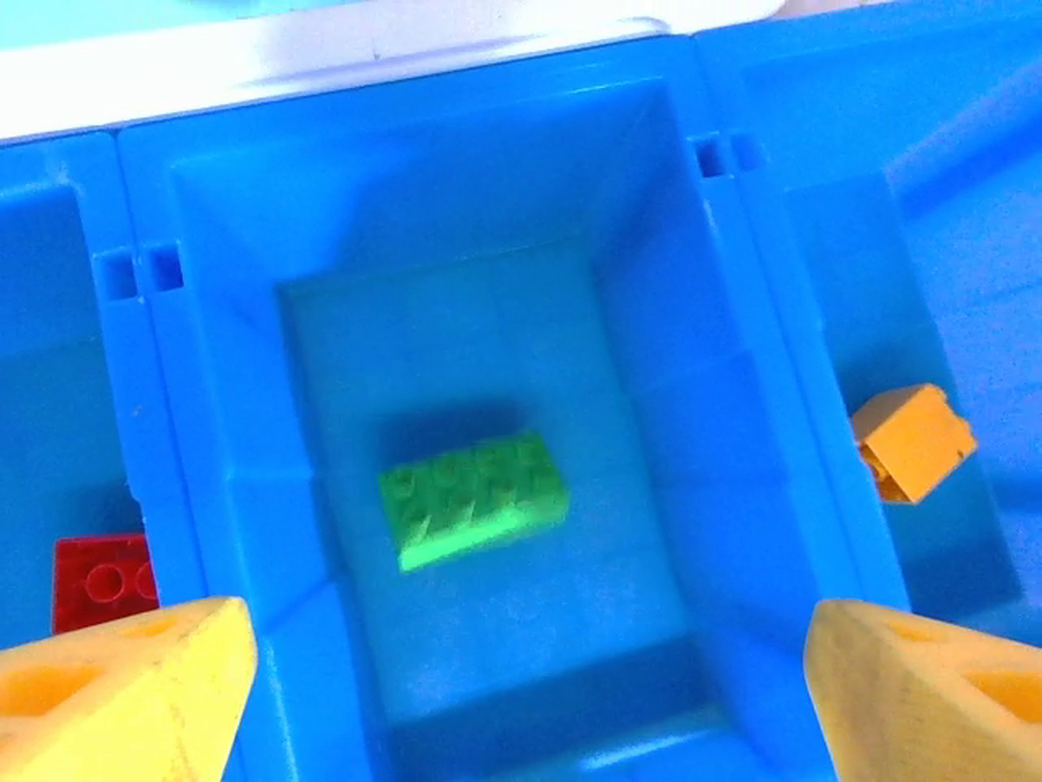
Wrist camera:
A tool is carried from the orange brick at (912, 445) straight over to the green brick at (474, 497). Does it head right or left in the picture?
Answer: left
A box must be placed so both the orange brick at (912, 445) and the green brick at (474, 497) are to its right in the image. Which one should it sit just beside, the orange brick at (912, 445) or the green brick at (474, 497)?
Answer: the green brick
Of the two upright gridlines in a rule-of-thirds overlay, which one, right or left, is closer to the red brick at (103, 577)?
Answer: left
